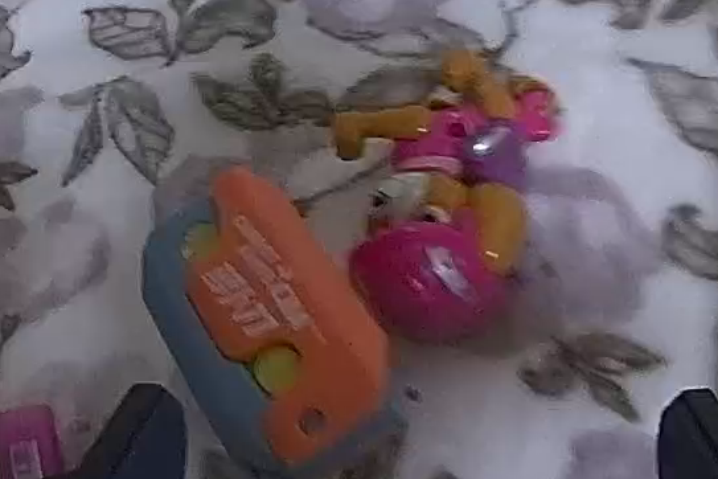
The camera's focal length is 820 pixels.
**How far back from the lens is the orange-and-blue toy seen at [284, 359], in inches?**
6.4in

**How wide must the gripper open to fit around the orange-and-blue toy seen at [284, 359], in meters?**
0.042m

